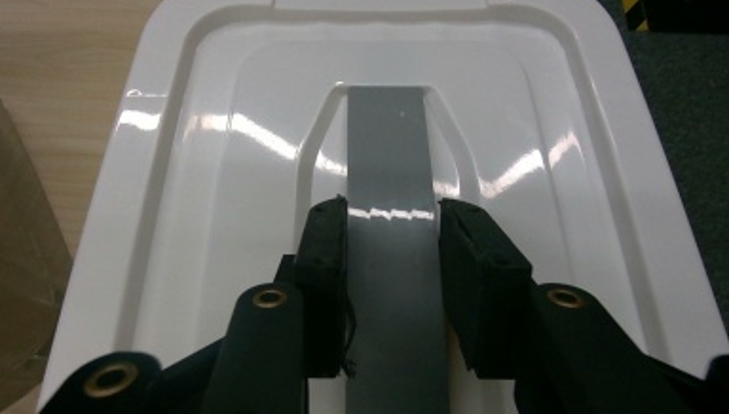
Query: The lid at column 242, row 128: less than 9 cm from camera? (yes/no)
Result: no
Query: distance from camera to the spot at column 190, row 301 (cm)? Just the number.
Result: 13.6
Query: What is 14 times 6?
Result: 84
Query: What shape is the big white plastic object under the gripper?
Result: It is roughly rectangular with rounded corners.
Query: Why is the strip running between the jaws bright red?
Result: It isn't red; it's grey.
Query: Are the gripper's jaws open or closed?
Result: The gripper's jaws are open, with a gap between them.
